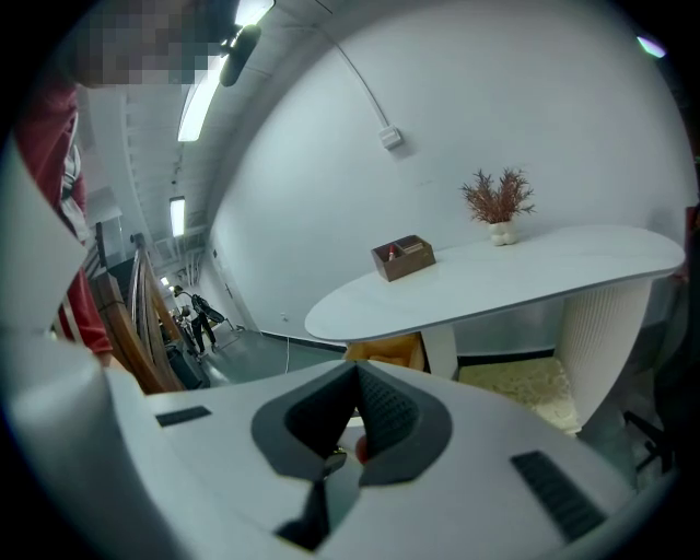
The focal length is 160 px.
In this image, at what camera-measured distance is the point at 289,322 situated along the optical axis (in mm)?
1838

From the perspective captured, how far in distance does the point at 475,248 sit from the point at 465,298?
0.392 metres

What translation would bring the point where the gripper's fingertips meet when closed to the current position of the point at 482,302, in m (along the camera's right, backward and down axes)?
(0.241, -0.152, -0.007)

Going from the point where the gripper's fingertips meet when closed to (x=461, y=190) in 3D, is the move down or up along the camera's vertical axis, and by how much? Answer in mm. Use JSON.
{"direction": "up", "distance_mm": 425}

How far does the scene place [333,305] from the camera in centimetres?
56.6

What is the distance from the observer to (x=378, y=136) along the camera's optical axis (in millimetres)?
631

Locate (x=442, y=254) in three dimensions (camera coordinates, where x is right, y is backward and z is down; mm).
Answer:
(374, -663, -101)

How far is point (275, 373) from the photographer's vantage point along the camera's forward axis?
1566 mm

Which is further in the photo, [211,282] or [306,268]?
[211,282]

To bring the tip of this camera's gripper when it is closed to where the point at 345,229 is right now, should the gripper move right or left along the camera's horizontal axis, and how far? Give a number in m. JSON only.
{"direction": "left", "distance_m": 0.057}

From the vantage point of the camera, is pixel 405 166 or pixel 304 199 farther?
pixel 304 199

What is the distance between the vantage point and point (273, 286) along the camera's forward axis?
1.708 metres

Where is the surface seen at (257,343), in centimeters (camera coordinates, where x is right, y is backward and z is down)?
(-162.5, -238.9, 110.0)

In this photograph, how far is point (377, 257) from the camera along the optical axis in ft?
2.052

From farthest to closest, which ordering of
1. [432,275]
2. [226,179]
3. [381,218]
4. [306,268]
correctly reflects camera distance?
[226,179], [306,268], [381,218], [432,275]

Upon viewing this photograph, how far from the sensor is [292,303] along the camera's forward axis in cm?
162.9

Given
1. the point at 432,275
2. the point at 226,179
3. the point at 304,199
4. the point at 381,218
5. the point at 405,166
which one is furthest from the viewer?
the point at 226,179

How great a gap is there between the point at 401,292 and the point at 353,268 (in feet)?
2.027

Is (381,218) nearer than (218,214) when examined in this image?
Yes

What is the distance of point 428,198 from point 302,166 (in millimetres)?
834

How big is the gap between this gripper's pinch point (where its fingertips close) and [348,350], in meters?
0.434

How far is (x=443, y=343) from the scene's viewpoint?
0.452 m

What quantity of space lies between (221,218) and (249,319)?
1.854m

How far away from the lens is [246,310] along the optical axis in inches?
104.00

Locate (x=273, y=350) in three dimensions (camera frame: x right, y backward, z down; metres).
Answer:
(-1.123, -2.024, 1.003)

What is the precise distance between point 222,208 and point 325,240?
199.2 cm

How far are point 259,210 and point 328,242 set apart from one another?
89.3 cm
